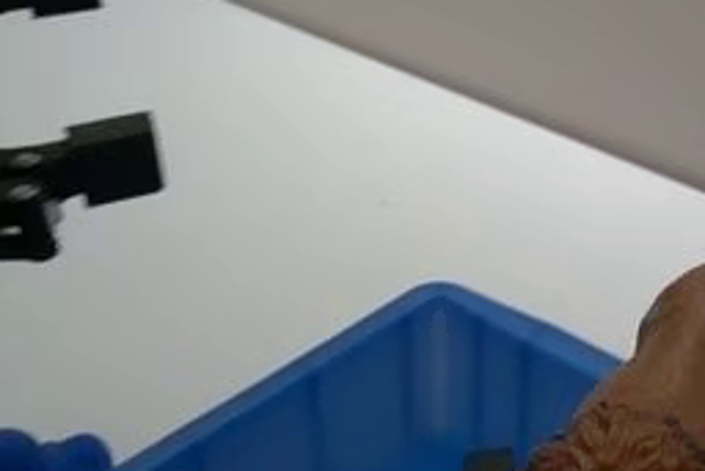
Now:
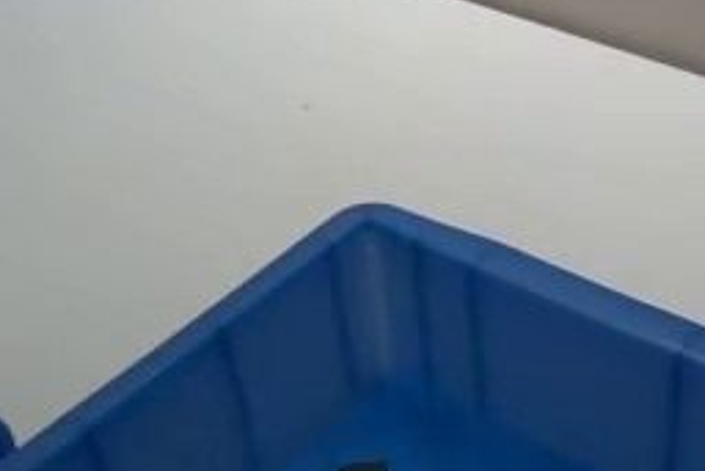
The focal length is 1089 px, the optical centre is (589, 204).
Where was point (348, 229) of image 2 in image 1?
[422, 302]
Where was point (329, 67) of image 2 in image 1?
[405, 169]
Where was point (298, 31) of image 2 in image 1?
[380, 136]
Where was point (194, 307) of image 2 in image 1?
[273, 365]
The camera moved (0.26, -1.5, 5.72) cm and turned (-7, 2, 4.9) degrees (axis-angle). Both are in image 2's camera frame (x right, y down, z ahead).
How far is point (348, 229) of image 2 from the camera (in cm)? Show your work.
Same point in image 1: (422, 302)
Lens distortion: small
With the camera's turn undone = (422, 302) rotated by (7, -2, -4.9) degrees = (387, 185)
Shift in y = 185 − 229 = -44 px
Pixels from centre = 185 − 204 = -19 px
Depth = (focal length × move down − pixels from centre × move ahead) / shift = (1089 × (-1.5) − (-19) × 5.72) / (-44) = (-1633.5 − (-108.68)) / (-44) = -1524.82 / (-44) = 34.7 cm
